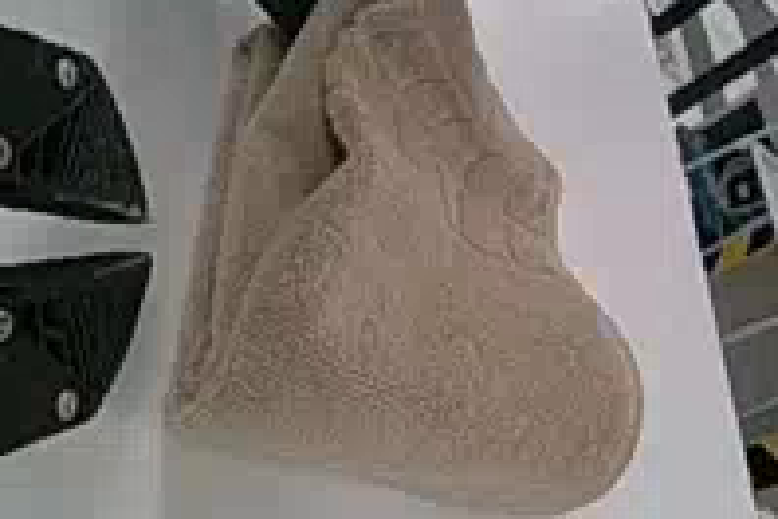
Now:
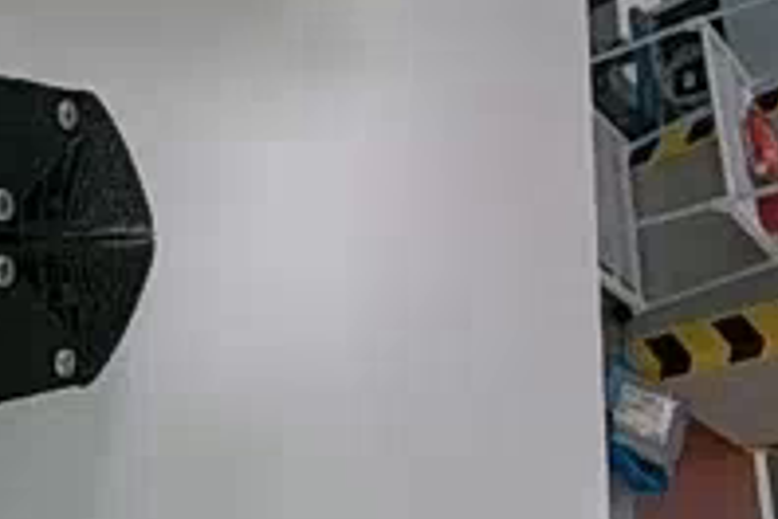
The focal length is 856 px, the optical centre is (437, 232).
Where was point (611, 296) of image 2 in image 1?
hidden
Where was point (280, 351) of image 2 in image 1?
out of view
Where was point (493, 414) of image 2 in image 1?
out of view
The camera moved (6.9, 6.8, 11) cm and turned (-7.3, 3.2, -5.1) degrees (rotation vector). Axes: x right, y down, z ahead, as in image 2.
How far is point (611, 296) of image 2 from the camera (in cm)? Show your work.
In image 1: hidden, so can't triangulate
Depth ≈ 228.1 cm
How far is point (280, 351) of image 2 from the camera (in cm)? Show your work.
In image 1: out of view, so can't triangulate
Depth ≈ 27.6 cm
